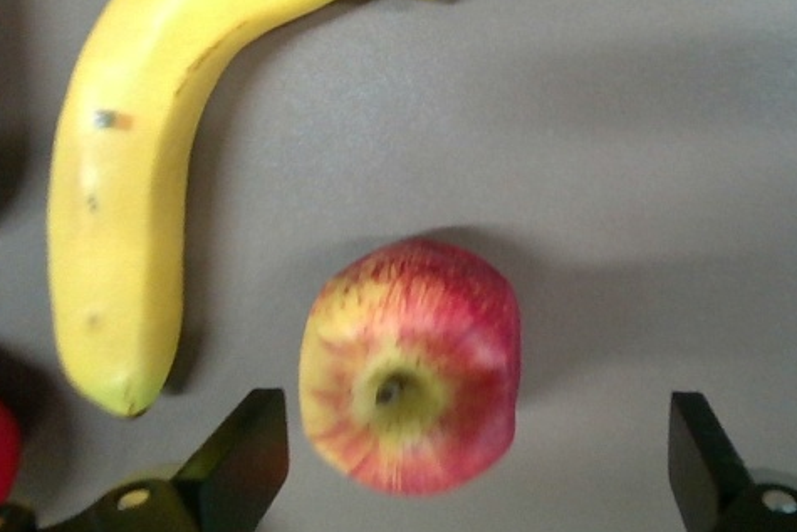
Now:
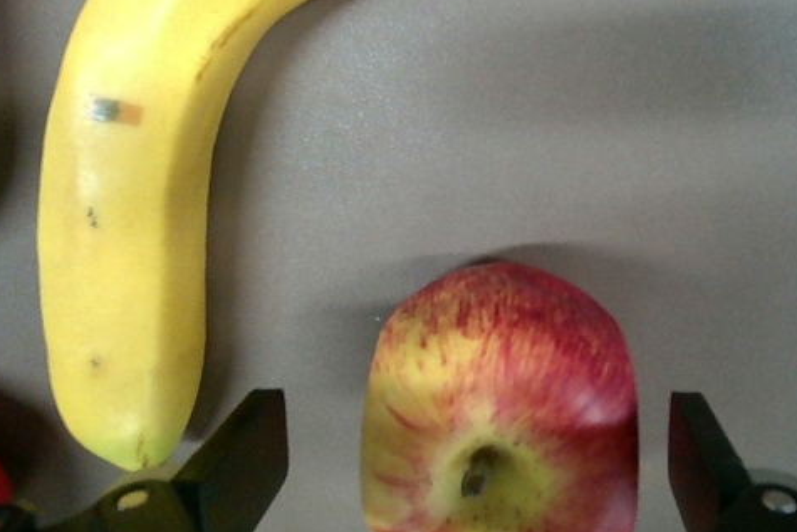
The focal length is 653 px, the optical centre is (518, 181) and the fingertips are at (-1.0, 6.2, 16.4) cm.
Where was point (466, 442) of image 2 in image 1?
[378, 361]
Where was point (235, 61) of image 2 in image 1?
[208, 80]
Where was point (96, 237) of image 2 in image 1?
[95, 218]
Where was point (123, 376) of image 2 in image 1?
[114, 333]
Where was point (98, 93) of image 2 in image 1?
[98, 105]
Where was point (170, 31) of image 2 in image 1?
[155, 57]
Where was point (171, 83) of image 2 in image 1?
[156, 98]
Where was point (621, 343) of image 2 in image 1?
[505, 292]
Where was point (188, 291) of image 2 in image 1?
[169, 264]
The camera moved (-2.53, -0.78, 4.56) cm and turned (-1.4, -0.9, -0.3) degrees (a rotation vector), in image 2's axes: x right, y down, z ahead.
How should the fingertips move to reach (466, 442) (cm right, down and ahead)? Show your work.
Match in image 1: (378, 361)
Lens distortion: small
Corrected for the turn = (378, 361) rotated by (1.4, 0.9, 0.3) degrees = (389, 343)
Disparity in y = 343 - 442 = -99 px
Pixels from centre = 343 - 181 = 162 px
Depth = (focal length · move down - pixels from centre · move ahead) / disparity = (653 · (-0.78) - 162 · 4.56) / (-99) = (-509.34 - 738.72) / (-99) = -1248.06 / (-99) = 12.6 cm
Right of the camera = (x - centre x) · depth / focal length = (466 - 518) · 12.6 / 653 = -1.0 cm
Down from the camera = (y - centre y) · depth / focal length = (442 - 181) · 12.6 / 653 = 5.0 cm
From the fingertips = (right, down, depth) - fingertips = (-1.0, 5.0, 12.6) - (-1.0, 6.2, 16.4) = (0.0, -1.2, -3.8) cm
If I closed now, would that point be between the fingertips? maybe
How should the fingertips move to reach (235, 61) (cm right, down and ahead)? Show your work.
Match in image 1: (208, 80)
Lens distortion: small, but the parallax is too slight for a reliable depth
Depth by eye ≈ 16.9 cm
Right of the camera = (x - centre x) · depth / focal length = (235 - 518) · 16.9 / 653 = -7.3 cm
Down from the camera = (y - centre y) · depth / focal length = (61 - 181) · 16.9 / 653 = -3.1 cm
From the fingertips = (right, down, depth) - fingertips = (-7.3, -3.1, 16.9) - (-1.0, 6.2, 16.4) = (-6.3, -9.3, 0.5) cm
If I closed now, would that point be between the fingertips? no
